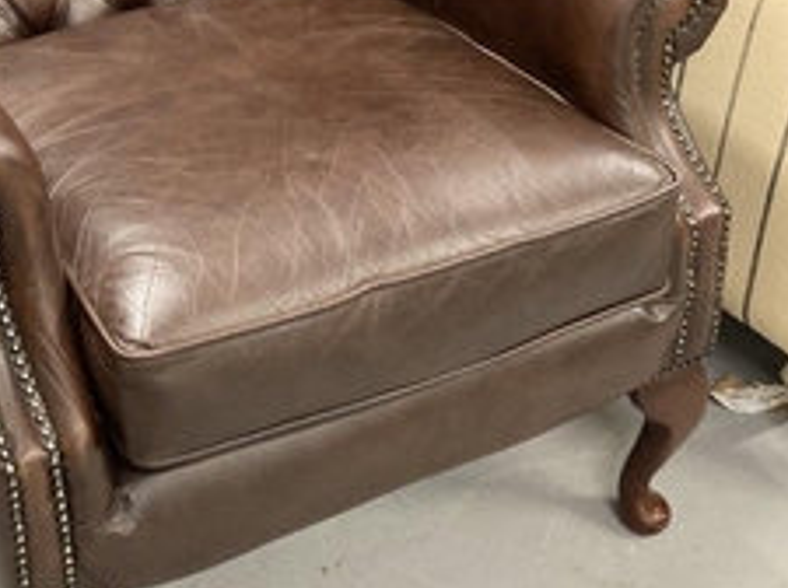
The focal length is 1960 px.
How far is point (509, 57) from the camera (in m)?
1.736
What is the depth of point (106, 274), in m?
1.464
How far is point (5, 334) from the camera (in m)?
1.449
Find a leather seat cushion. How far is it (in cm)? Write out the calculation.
Location: (313, 208)
Opposite edges: (47, 180), (670, 229)
Size in the image = sqrt((670 - 47)^2 + (229 - 180)^2) = 625 px
Physical size ≈ 49.1 cm
Depth = focal length * physical size / size in the image = 1960 * 49.1 / 625 = 154.0 cm
